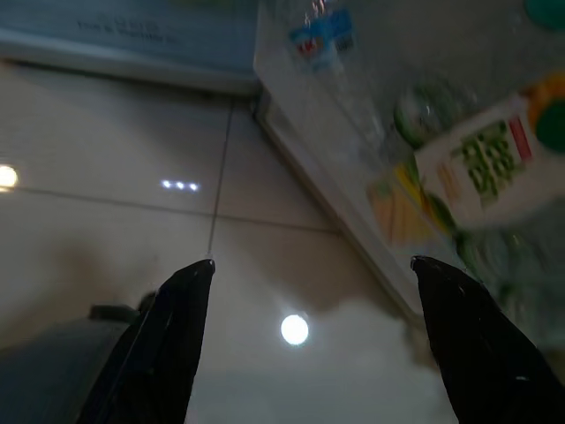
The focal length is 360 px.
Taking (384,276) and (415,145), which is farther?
(384,276)

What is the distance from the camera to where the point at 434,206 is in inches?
13.89

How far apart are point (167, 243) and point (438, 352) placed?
631mm

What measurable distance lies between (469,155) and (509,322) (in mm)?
255

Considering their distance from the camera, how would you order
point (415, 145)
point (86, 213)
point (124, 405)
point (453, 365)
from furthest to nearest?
point (86, 213) → point (415, 145) → point (453, 365) → point (124, 405)

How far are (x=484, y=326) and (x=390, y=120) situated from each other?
0.348 m

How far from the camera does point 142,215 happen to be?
2.219 ft

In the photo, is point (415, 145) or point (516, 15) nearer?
point (516, 15)

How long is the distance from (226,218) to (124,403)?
646mm

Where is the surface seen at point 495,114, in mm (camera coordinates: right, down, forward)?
(168, -70, 279)

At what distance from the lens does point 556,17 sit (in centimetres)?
25.1

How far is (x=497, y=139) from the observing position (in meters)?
0.276

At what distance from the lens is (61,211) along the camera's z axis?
648mm

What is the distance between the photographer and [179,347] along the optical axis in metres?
0.083

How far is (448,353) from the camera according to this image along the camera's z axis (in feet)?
0.290

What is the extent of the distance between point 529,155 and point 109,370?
0.293 meters

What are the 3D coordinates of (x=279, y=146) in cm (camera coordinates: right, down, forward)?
(-0.7, -12.5, 76.8)

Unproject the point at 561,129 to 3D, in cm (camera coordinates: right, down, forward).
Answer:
(18.8, -5.0, 23.7)

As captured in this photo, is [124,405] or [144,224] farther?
[144,224]

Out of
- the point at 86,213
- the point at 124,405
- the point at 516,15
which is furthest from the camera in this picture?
the point at 86,213

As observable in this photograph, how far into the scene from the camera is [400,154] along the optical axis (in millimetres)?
389

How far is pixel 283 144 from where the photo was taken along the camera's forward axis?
0.749 metres
